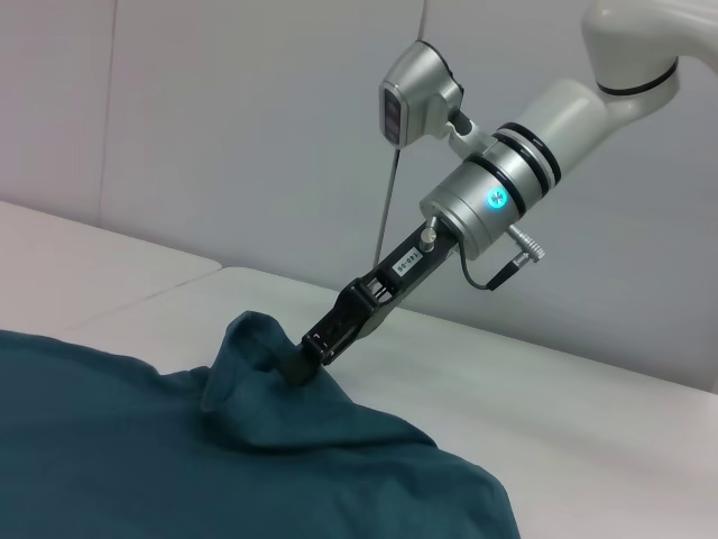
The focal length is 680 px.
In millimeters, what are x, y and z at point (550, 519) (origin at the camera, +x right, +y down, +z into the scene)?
(125, 155, 436)

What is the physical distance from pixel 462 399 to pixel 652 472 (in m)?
0.154

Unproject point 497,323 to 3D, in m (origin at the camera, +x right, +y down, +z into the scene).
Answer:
(0.170, 0.058, 0.799)

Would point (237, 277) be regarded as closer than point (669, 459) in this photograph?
No

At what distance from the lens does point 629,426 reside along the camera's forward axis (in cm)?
60.2

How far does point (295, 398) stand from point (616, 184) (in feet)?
1.453

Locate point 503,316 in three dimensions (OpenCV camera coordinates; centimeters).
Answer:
(17.6, 4.9, 79.6)

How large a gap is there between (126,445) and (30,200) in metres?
0.645

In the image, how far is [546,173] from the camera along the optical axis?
1.562 ft

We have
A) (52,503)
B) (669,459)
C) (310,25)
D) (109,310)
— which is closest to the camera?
(52,503)

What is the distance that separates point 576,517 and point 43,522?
0.316 m

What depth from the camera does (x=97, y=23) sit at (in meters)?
0.855

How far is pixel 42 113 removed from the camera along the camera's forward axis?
906mm

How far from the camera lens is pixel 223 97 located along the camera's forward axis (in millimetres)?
832

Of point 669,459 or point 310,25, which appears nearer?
point 669,459

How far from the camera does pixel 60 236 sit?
33.41 inches

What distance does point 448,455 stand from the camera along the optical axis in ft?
1.493

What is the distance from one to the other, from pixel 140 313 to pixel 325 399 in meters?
0.246

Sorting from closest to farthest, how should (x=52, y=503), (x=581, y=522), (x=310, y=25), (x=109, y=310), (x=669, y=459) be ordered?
(x=52, y=503), (x=581, y=522), (x=669, y=459), (x=109, y=310), (x=310, y=25)

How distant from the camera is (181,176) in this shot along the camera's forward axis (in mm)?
873

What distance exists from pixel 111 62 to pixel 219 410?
58.9cm

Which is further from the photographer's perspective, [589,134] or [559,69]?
[559,69]

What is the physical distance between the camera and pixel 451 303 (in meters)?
0.811
